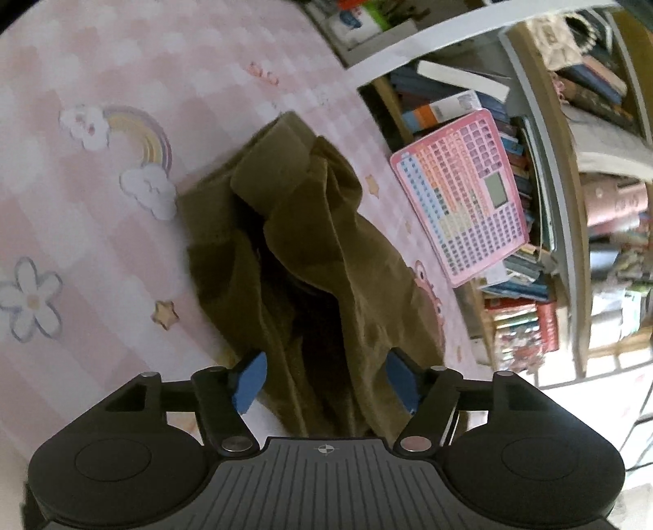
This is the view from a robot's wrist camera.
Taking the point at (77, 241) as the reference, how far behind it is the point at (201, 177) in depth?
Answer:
About 7.0cm.
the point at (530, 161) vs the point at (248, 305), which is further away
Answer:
The point at (530, 161).
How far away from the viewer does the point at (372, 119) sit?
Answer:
About 46.0cm.
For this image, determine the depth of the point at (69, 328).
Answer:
About 10.3cm.
